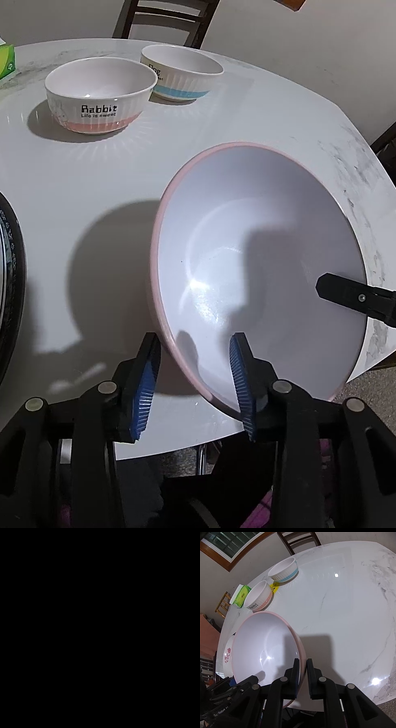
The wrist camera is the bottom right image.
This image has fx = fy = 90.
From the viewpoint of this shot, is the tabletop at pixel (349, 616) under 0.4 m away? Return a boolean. true
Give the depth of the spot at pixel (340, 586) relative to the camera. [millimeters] ~195 mm
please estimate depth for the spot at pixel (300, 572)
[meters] ~0.301 m
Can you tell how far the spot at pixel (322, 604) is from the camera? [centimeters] ~19.9 cm
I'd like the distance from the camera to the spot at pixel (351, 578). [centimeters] ~18.9 cm
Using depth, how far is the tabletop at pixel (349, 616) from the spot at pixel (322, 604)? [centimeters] ~6.7 cm
